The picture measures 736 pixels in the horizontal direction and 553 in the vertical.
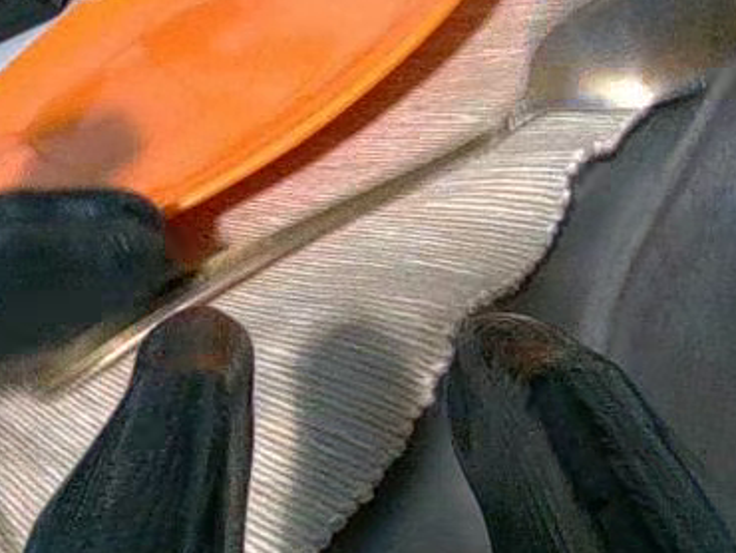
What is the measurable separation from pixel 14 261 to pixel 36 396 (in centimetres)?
3.8

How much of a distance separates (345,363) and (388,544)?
0.118ft

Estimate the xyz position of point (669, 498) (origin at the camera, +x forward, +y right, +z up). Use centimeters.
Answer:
(6.7, 2.4, -1.8)

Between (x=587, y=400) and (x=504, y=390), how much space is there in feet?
0.04

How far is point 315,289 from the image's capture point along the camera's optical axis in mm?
166

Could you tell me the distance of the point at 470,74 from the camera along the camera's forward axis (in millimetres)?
203

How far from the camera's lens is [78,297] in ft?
0.56

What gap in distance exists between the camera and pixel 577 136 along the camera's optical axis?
16.6 centimetres

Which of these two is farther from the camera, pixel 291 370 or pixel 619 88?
pixel 619 88

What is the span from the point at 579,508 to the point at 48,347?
136 millimetres

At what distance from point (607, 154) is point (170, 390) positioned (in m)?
0.11

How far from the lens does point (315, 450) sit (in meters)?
0.14

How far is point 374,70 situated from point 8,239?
9.6 cm

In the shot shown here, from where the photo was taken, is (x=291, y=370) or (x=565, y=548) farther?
(x=291, y=370)

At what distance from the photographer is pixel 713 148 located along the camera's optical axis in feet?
0.58

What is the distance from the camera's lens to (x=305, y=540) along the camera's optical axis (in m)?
0.12

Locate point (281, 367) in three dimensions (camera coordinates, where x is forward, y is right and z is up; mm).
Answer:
(153, -17, -17)

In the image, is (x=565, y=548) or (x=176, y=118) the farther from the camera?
(x=176, y=118)

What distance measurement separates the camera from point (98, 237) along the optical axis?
0.558ft

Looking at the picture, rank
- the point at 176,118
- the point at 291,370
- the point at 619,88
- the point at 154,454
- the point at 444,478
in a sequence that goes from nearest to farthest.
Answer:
1. the point at 154,454
2. the point at 444,478
3. the point at 291,370
4. the point at 619,88
5. the point at 176,118

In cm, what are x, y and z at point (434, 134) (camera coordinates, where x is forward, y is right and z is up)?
(19.0, 1.5, 3.4)

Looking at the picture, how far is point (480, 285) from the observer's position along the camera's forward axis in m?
0.15

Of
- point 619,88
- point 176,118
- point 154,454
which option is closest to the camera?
point 154,454
